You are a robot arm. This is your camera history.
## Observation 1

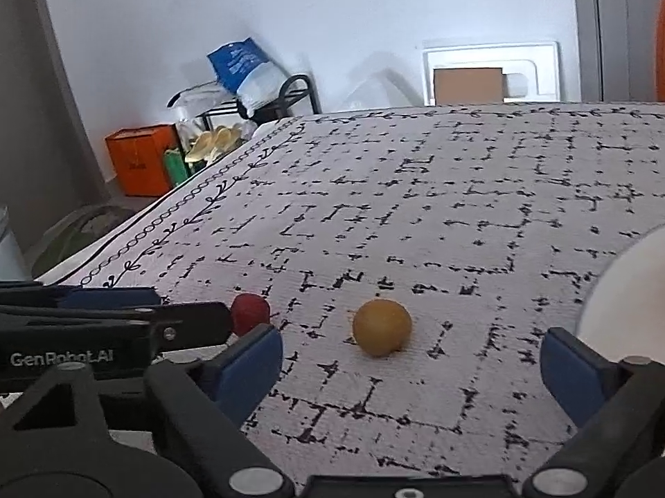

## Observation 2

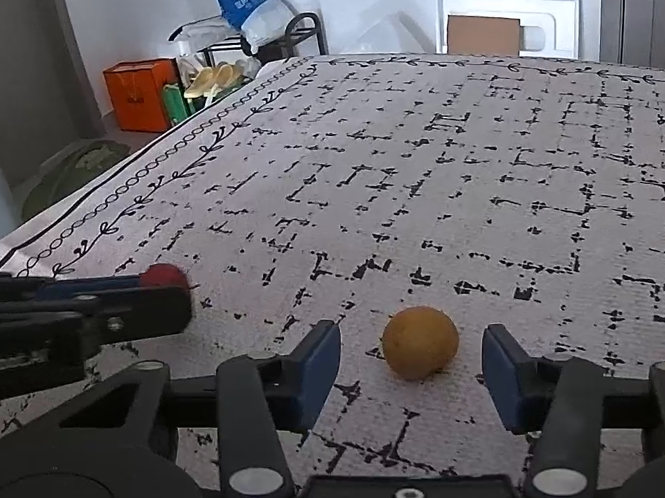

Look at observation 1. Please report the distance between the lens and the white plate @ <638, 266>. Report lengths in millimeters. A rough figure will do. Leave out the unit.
204

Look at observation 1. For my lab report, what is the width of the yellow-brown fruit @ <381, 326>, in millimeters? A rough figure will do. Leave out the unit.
28

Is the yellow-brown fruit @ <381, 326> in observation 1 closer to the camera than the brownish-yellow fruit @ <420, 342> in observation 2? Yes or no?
no

